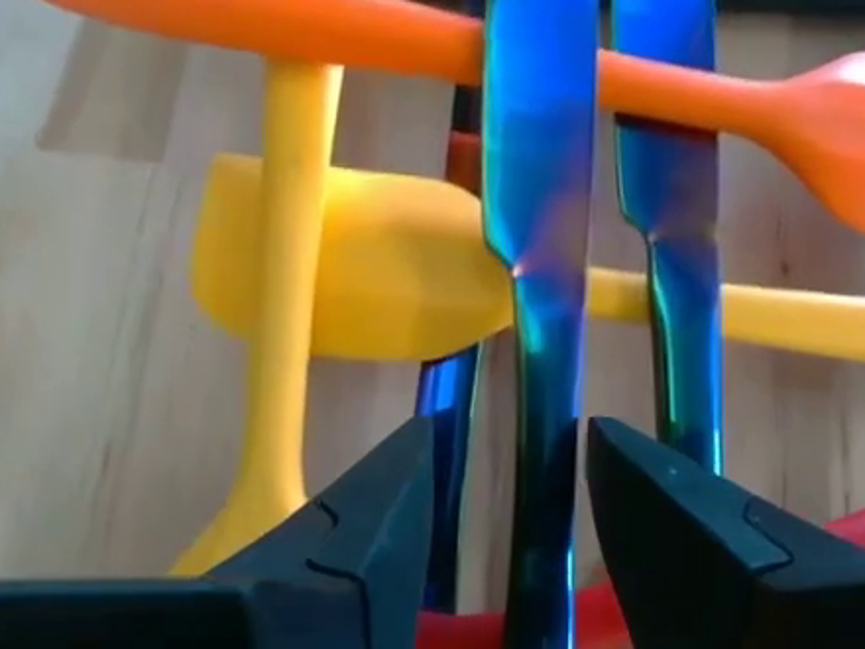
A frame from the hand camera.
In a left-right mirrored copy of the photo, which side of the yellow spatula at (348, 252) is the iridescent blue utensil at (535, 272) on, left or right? left
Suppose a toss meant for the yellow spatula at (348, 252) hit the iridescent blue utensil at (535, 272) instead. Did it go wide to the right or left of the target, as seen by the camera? right
